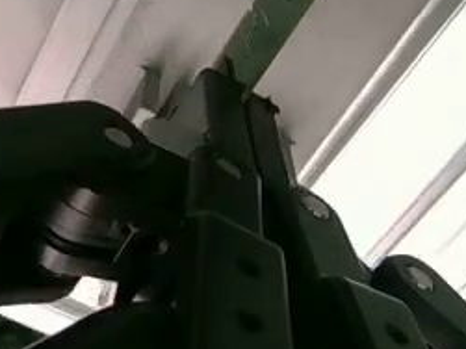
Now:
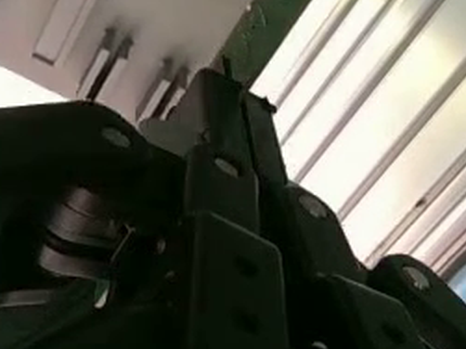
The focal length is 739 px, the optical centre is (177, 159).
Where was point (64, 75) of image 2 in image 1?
hidden
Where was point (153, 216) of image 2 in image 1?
on the gripper
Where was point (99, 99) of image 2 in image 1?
hidden
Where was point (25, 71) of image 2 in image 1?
out of view
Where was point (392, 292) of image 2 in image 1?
on the gripper
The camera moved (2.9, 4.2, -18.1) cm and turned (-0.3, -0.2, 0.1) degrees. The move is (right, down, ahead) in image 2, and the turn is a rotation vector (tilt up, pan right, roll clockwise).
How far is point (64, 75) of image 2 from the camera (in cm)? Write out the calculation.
In image 1: hidden, so can't triangulate
Depth ≈ 41.5 cm
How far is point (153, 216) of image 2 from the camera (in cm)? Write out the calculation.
In image 1: it moves with the camera, so can't triangulate
Depth ≈ 11.7 cm
